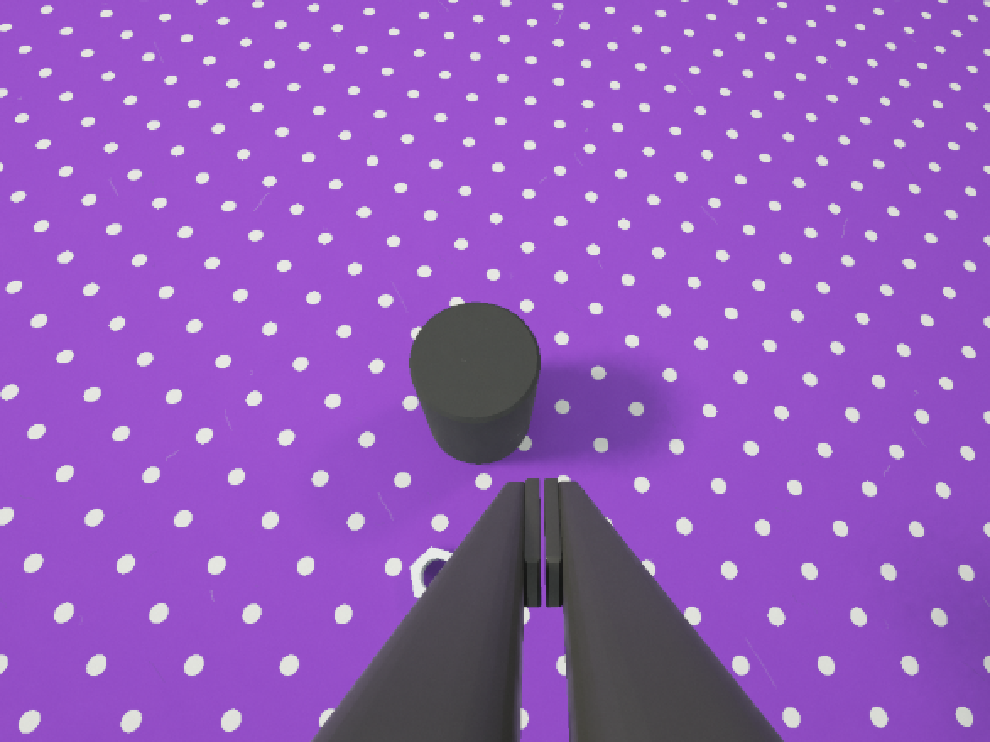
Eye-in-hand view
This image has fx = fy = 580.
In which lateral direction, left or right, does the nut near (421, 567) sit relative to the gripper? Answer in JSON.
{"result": "left"}
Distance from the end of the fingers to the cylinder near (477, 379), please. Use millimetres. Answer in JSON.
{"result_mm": 111}
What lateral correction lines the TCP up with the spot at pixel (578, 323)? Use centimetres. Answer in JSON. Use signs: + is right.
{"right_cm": 2.0}
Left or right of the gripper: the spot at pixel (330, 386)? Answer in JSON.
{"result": "left"}
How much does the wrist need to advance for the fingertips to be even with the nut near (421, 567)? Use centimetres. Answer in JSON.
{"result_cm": 10.7}
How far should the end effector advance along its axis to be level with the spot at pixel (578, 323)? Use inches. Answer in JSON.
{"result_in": 7.8}
